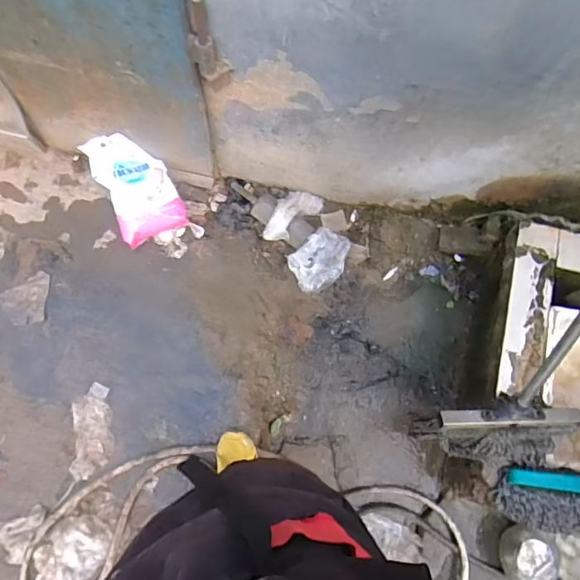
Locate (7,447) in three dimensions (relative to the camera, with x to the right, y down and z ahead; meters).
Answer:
(-0.685, 0.381, 1.212)

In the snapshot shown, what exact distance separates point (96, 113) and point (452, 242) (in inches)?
38.24

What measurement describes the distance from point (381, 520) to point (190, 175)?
3.395ft

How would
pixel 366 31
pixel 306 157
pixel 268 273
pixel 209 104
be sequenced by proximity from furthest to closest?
pixel 268 273 → pixel 306 157 → pixel 209 104 → pixel 366 31

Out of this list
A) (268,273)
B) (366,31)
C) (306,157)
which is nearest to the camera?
(366,31)

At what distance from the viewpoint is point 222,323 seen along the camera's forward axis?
1336 millimetres

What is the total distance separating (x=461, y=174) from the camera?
117.6 centimetres

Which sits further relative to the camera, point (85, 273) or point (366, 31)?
point (85, 273)

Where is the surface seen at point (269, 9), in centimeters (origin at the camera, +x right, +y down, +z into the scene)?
(-3.5, -48.2, 85.7)

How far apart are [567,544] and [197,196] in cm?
129.6

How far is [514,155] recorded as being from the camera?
1.06m

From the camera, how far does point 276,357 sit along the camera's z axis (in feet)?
4.41

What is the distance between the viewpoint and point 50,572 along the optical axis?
113.6cm

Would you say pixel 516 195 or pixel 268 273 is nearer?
pixel 516 195

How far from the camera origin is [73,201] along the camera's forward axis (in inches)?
53.67

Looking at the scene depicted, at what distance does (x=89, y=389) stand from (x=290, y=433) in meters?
0.53

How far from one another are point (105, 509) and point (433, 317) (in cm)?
96.3

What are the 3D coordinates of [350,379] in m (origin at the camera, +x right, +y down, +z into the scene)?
(0.162, 0.241, 1.348)

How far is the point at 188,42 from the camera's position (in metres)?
0.93

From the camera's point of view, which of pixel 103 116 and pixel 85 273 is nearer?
pixel 103 116

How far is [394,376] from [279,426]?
0.34 meters

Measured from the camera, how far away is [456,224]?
4.456 ft

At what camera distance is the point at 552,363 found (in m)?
0.91
